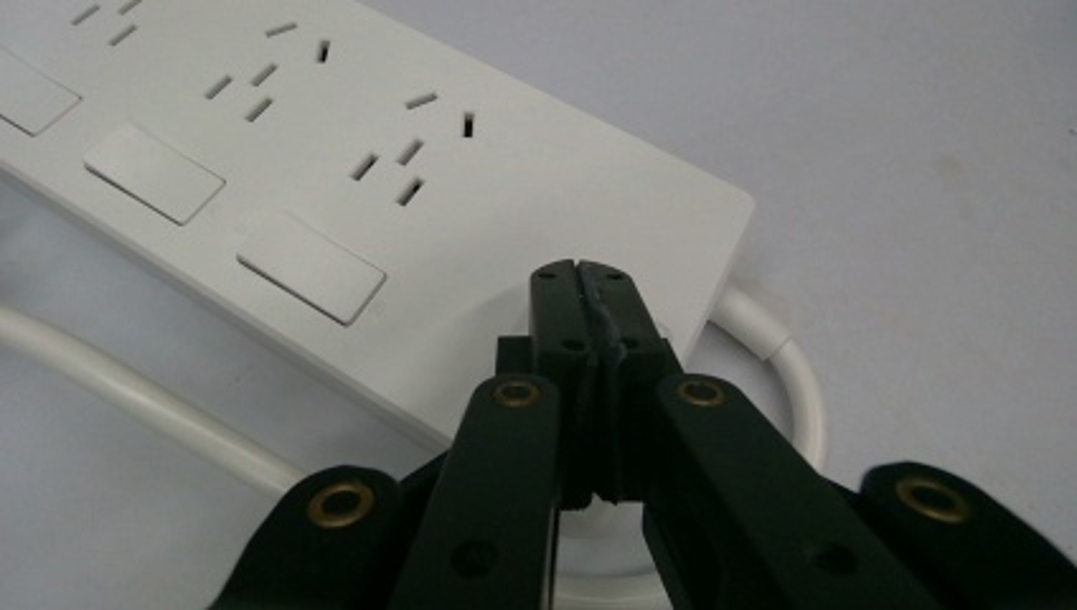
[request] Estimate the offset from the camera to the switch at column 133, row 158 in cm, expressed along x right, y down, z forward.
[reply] (-9.1, -3.3, 12.3)
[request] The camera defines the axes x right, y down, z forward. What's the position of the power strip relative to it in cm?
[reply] (-4.5, -2.9, 12.4)
